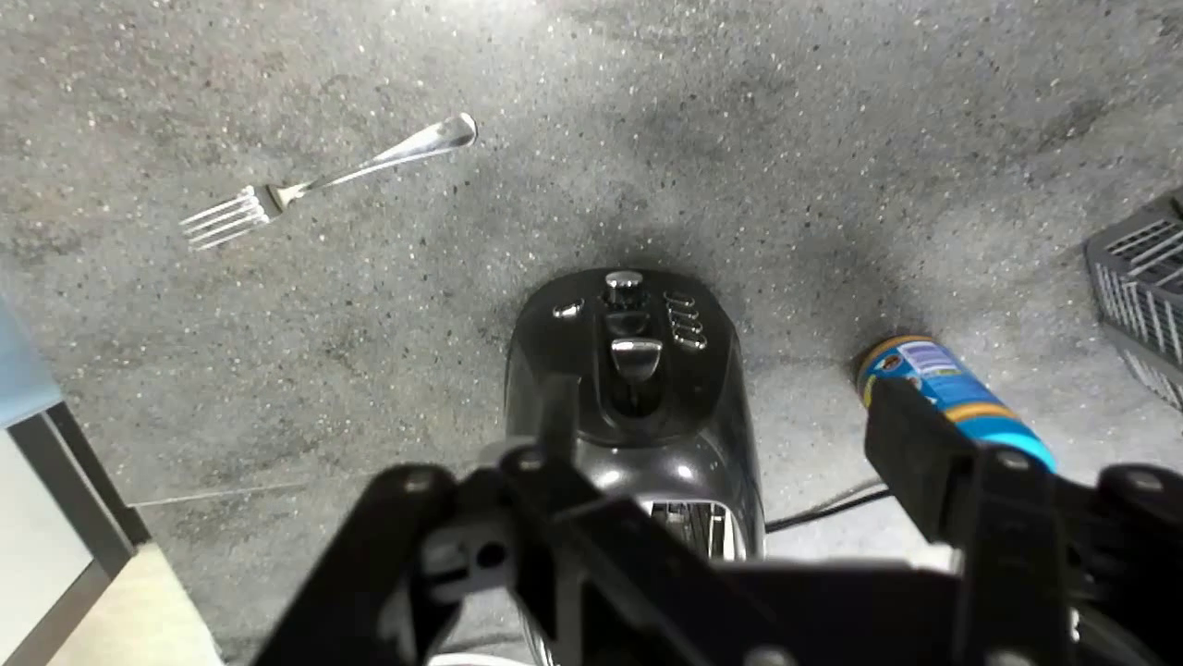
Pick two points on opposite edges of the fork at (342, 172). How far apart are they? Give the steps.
Actual span ~ 20.7 cm
Edge pixels: (185, 235), (473, 120)
Apparent span = sqrt((473 - 185)**2 + (235 - 120)**2) = 310 px
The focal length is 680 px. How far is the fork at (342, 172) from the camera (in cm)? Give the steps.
Depth = focal length * actual span / apparent span = 680 * 20.7 / 310 = 45.4 cm
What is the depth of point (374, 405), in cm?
51.4
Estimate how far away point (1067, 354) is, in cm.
52.4
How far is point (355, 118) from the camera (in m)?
0.419
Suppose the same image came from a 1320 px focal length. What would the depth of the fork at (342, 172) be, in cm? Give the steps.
Depth = focal length * actual span / apparent span = 1320 * 20.7 / 310 = 88.1 cm
